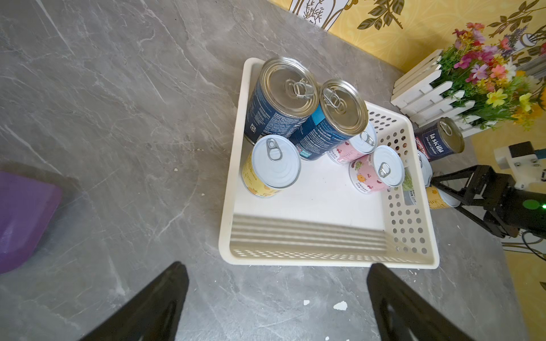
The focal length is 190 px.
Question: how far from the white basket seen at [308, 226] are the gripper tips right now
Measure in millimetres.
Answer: 239 millimetres.

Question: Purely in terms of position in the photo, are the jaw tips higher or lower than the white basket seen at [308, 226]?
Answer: Lower.

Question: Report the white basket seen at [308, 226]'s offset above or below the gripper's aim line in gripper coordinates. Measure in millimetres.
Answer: Down: 144 millimetres.

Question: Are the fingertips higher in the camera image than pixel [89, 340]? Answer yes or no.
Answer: Yes.

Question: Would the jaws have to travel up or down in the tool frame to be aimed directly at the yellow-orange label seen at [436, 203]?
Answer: Down.

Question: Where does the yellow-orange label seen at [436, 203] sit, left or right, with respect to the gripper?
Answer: Right.

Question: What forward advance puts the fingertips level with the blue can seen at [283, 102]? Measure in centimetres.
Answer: 18.5 centimetres.

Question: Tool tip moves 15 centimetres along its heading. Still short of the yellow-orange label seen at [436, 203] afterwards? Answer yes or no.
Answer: Yes.

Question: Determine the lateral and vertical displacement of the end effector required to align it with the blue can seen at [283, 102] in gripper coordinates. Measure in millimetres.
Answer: Right: 12 millimetres and up: 46 millimetres.

